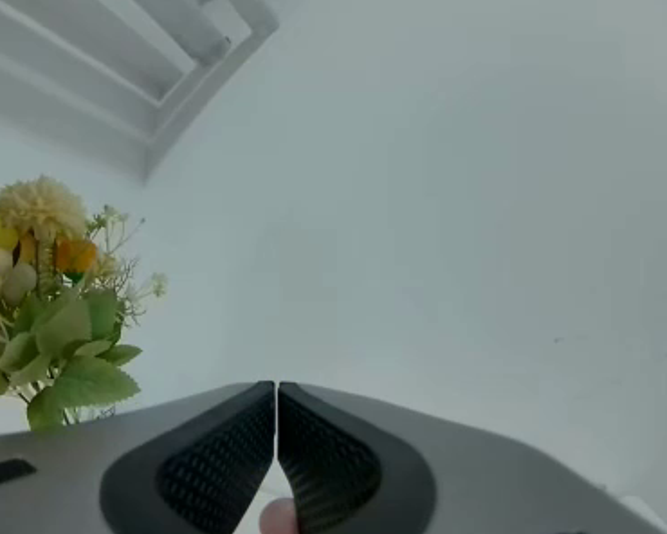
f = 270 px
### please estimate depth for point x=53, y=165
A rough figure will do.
46 cm

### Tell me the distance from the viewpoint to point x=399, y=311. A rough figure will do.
48 cm

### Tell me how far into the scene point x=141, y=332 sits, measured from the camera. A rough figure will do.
65 cm

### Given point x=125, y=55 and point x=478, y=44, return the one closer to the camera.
point x=478, y=44

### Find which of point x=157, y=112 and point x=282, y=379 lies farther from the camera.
point x=157, y=112

